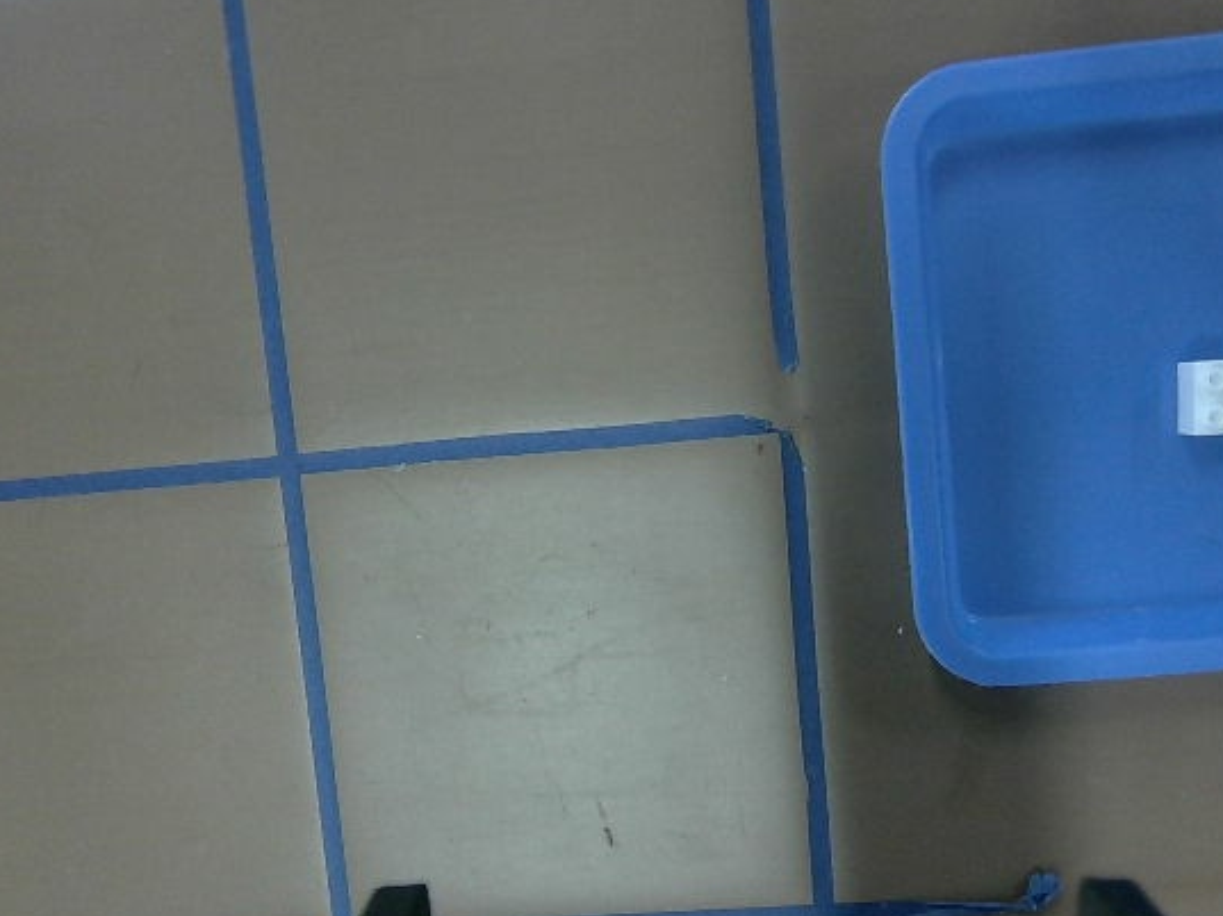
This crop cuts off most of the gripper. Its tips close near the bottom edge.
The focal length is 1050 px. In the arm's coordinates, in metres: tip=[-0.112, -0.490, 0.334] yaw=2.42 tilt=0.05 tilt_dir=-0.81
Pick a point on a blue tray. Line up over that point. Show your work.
Blue tray: pixel (1110, 215)
Where the gripper would land: (743, 561)
Gap right in the picture ≈ 0.166 m
Gap up in the picture ≈ 0.157 m
Picture right, in the arm's axes = (cos(yaw), sin(yaw)) = (cos(2.42), sin(2.42)) = (-0.751, 0.661)
Picture up, in the arm's axes = (-sin(yaw), cos(yaw)) = (-0.661, -0.751)
Move = gap right * picture right + gap up * picture up = 0.166 * (-0.751, 0.661) + 0.157 * (-0.661, -0.751) = (-0.228, -0.008) m
Target = tip + move = (-0.112, -0.490) + (-0.228, -0.008) = (-0.340, -0.498) m
Length of the move = sqrt((-0.228)^2 + (-0.008)^2) = 0.228 m
Lined up before moving (within 0.02 m)? 0.228 >= 0.02, so no
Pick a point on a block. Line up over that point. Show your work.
Block: pixel (1221, 390)
Where the gripper would land: (743, 561)
Gap right in the picture ≈ 0.209 m
Gap up in the picture ≈ 0.077 m
Picture right, in the arm's axes = (cos(yaw), sin(yaw)) = (cos(2.42), sin(2.42)) = (-0.751, 0.661)
Picture up, in the arm's axes = (-sin(yaw), cos(yaw)) = (-0.661, -0.751)
Move = gap right * picture right + gap up * picture up = 0.209 * (-0.751, 0.661) + 0.077 * (-0.661, -0.751) = (-0.208, 0.080) m
Target = tip + move = (-0.112, -0.490) + (-0.208, 0.080) = (-0.320, -0.410) m
Length of the move = sqrt((-0.208)^2 + 0.080^2) = 0.223 m
Lined up before moving (within 0.02 m)? 0.223 >= 0.02, so no
